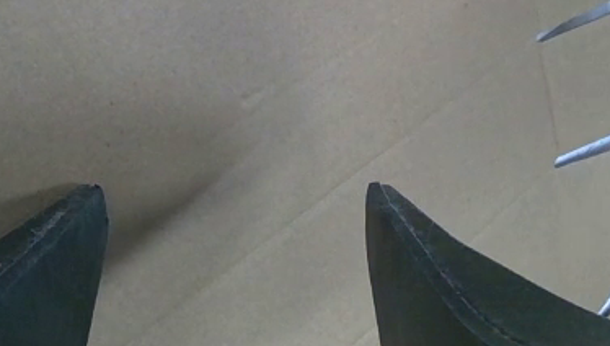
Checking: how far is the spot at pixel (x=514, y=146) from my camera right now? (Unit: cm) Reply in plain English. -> The camera sees the spot at pixel (x=514, y=146) at a depth of 23.8 centimeters.
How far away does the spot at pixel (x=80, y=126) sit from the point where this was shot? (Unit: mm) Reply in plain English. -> The range from the camera to the spot at pixel (x=80, y=126) is 147 millimeters.
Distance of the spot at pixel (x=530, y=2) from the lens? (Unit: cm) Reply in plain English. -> From where the picture was taken, the spot at pixel (x=530, y=2) is about 22.0 centimeters away.
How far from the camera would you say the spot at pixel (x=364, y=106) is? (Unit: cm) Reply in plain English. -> Measured from the camera, the spot at pixel (x=364, y=106) is 19.3 centimeters away.
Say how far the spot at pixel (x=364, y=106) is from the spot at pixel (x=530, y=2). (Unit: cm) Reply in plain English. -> The distance of the spot at pixel (x=364, y=106) from the spot at pixel (x=530, y=2) is about 7.0 centimeters.
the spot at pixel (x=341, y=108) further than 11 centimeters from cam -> Yep.
